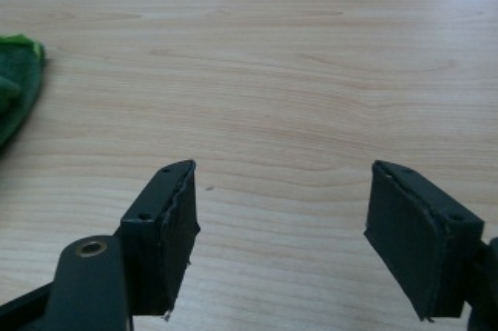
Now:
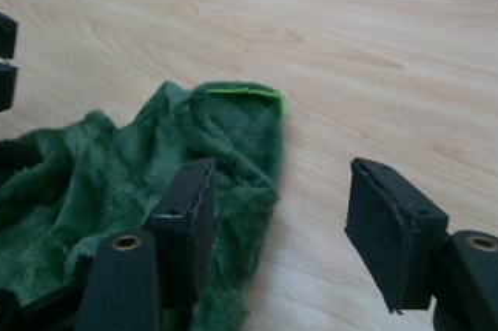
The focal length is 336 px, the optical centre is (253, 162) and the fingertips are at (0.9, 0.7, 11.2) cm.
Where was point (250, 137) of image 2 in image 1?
[9, 69]
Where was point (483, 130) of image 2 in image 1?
[184, 36]
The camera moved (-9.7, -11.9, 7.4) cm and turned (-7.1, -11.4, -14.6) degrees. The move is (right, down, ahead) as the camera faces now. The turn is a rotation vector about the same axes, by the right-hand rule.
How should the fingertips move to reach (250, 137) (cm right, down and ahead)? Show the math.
In image 1: (9, 69)
Lens distortion: small
Corrected for the turn = (9, 69) rotated by (7.1, 11.4, 14.6) degrees = (123, -13)
Shift in y = -13 − 137 = -150 px
Pixels from centre = -13 − 162 = -175 px
Depth = (focal length × move down − pixels from centre × move ahead) / shift = (336 × (-11.9) − (-175) × 7.4) / (-150) = (-3998.4 − (-1295)) / (-150) = -2703.4 / (-150) = 18.0 cm
Right of the camera = (x − centre x) × depth / focal length = (250 − 253) × 18.0 / 336 = -0.2 cm
Down from the camera = (y − centre y) × depth / focal length = (137 − 162) × 18.0 / 336 = -1.3 cm
Offset = (right, down, depth) − fingertips = (-0.2, -1.3, 18.0) − (0.9, 0.7, 11.2) = (-1.1, -2.0, 6.8) cm
Would the fingertips close on that exact spot? no
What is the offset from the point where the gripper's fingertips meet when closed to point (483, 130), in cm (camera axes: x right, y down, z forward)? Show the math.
In image 1: (184, 36)
Lens distortion: small
Corrected for the turn = (184, 36) rotated by (7.1, 11.4, 14.6) degrees = (290, -18)
Shift in x = 290 − 483 = -193 px
Pixels from centre = 290 − 253 = 37 px
Depth = (focal length × move right − pixels from centre × move ahead) / shift = (336 × (-9.7) − 37 × 7.4) / (-193) = (-3259.2 − 273.8) / (-193) = -3533 / (-193) = 18.3 cm
Right of the camera = (x − centre x) × depth / focal length = (483 − 253) × 18.3 / 336 = 12.5 cm
Down from the camera = (y − centre y) × depth / focal length = (130 − 162) × 18.3 / 336 = -1.7 cm
Offset = (right, down, depth) − fingertips = (12.5, -1.7, 18.3) − (0.9, 0.7, 11.2) = (11.6, -2.4, 7.1) cm
Would the fingertips close on that exact spot? no
